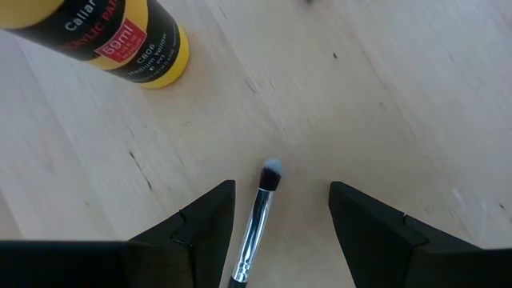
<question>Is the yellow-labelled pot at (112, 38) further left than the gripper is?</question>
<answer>yes</answer>
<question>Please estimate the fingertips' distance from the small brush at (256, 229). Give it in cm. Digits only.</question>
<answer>1.9</answer>
